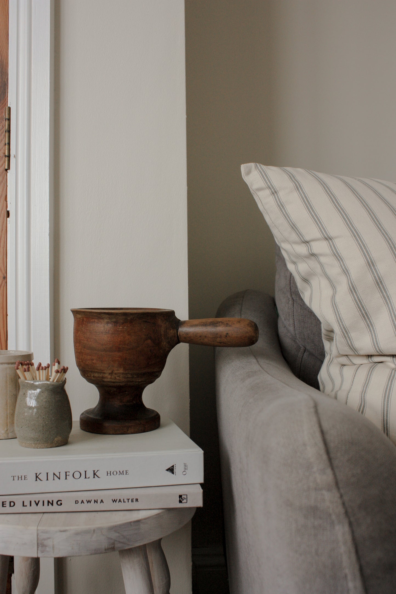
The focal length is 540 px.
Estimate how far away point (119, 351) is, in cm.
56.0
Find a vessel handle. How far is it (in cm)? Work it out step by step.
Position in the image: (218, 332)
Edge pixels: (177, 331), (258, 333)
Span in the image = sqrt((258 - 177)^2 + (333 - 331)^2) = 81 px
Real span ≈ 8.6 cm
Distance = focal length * real span / span in the image = 540 * 8.6 / 81 = 57.3 cm
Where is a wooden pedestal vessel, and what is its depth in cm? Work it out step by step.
Position in the image: (139, 357)
Edge pixels: (80, 416), (249, 320)
Span in the image = sqrt((249 - 80)^2 + (416 - 320)^2) = 194 px
Real span ≈ 20.8 cm
Distance = focal length * real span / span in the image = 540 * 20.8 / 194 = 57.9 cm
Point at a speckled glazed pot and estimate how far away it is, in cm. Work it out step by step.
Position in the image: (43, 414)
Edge pixels: (41, 381), (43, 447)
Span in the image = sqrt((43 - 41)^2 + (447 - 381)^2) = 66 px
Real span ≈ 6.4 cm
Distance = focal length * real span / span in the image = 540 * 6.4 / 66 = 52.4 cm
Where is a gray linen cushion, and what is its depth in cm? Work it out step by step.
Position in the image: (297, 327)
Edge pixels: (276, 245), (314, 387)
Span in the image = sqrt((314 - 276)^2 + (387 - 245)^2) = 147 px
Real span ≈ 19.1 cm
Distance = focal length * real span / span in the image = 540 * 19.1 / 147 = 70.2 cm
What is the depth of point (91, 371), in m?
0.573
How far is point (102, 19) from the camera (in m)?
0.726
